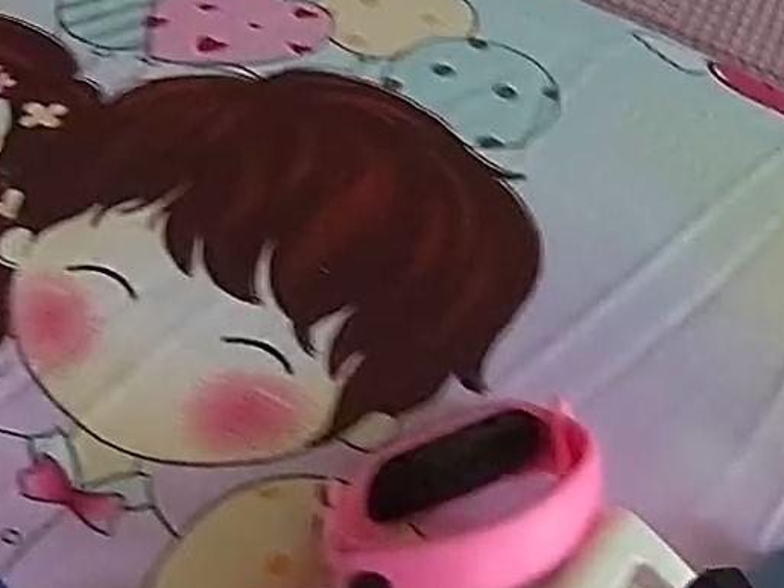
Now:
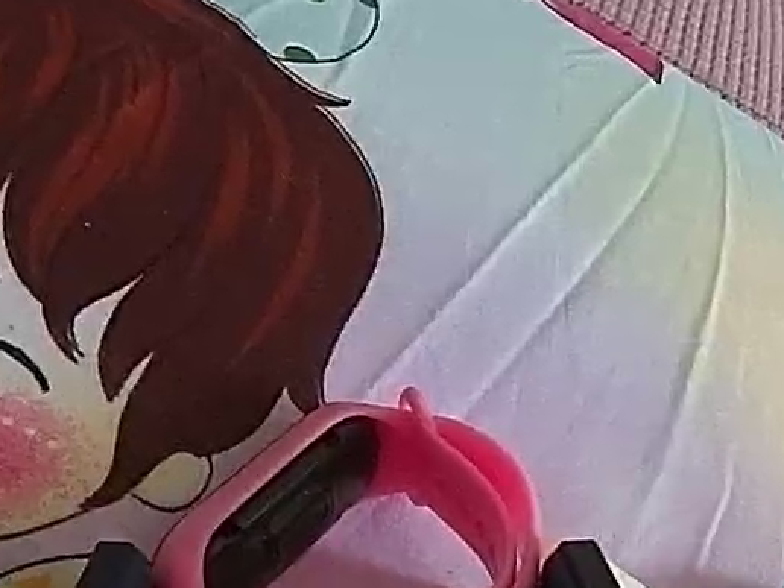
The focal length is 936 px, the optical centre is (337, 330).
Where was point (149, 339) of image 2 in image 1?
[362, 342]
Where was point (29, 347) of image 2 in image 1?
[281, 346]
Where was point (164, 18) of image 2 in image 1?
[386, 124]
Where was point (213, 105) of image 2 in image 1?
[418, 184]
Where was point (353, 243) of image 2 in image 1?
[515, 276]
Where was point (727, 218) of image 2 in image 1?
out of view
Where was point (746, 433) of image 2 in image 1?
out of view
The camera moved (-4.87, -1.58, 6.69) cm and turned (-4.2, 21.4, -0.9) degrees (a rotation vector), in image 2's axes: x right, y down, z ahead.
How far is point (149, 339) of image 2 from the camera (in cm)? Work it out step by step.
In image 1: (362, 342)
Lens distortion: small
With the camera's turn undone = (362, 342) rotated by (4.2, -21.4, 0.9) degrees = (-1, 269)
Disparity in x = -1 - 149 = -150 px
Pixels from centre = -1 - 337 = -338 px
Depth = (focal length * move right - pixels from centre * move ahead) / disparity = (936 * (-4.87) - (-338) * 6.69) / (-150) = (-4558.32 - (-2261.22)) / (-150) = -2297.1 / (-150) = 15.3 cm
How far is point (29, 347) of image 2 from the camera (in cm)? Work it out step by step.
In image 1: (281, 346)
Lens distortion: too large to triangulate
Depth ~ 14.3 cm
